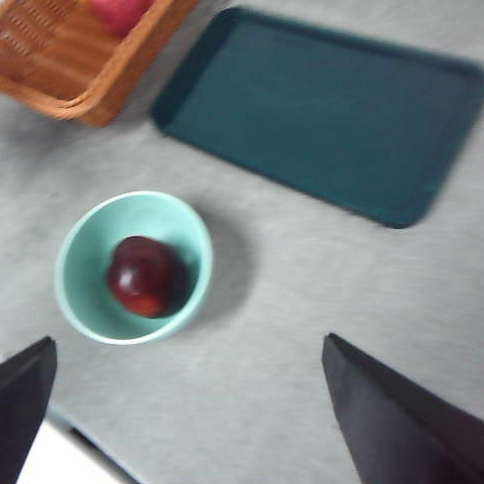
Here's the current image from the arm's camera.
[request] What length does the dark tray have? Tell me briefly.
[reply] It measures roughly 27.2 cm.
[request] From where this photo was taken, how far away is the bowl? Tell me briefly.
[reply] Looks like 35.3 cm.
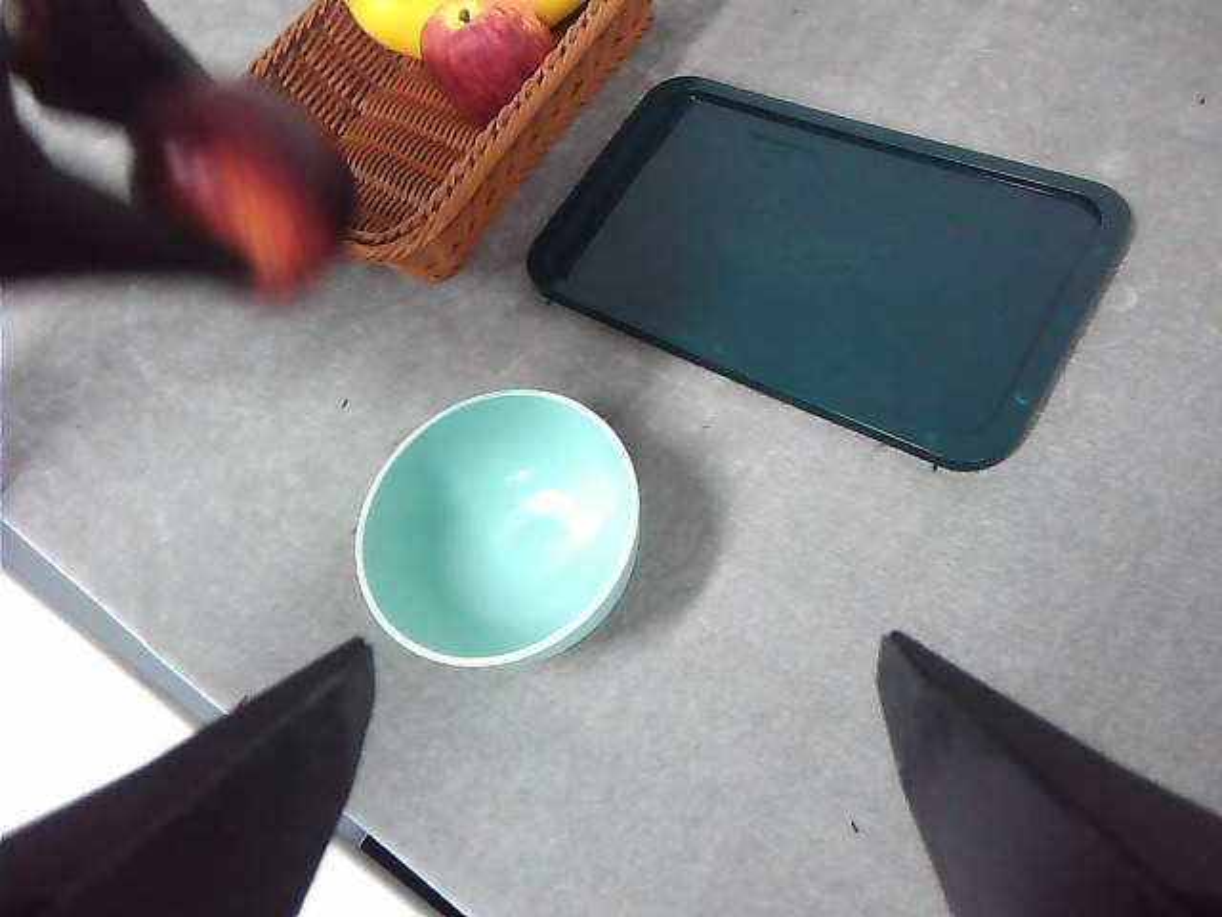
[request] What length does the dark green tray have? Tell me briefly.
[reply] It measures roughly 27.4 cm.
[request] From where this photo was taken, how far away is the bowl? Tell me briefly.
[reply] Looks like 40.8 cm.
